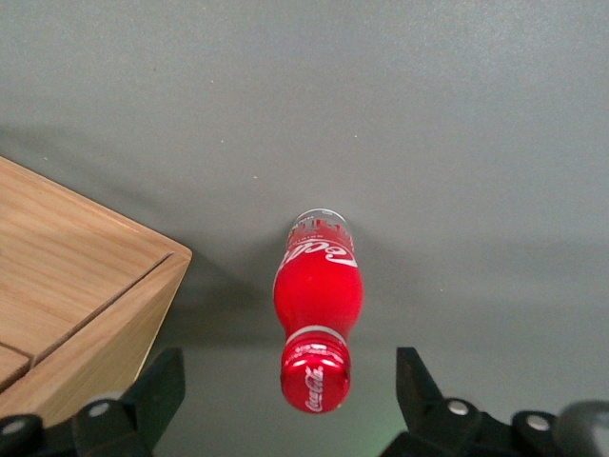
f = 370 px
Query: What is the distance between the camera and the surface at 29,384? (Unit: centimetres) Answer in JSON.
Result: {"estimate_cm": 14.5}
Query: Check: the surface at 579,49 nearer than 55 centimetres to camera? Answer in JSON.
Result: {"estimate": true}
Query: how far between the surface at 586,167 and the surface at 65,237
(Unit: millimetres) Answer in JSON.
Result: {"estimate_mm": 395}
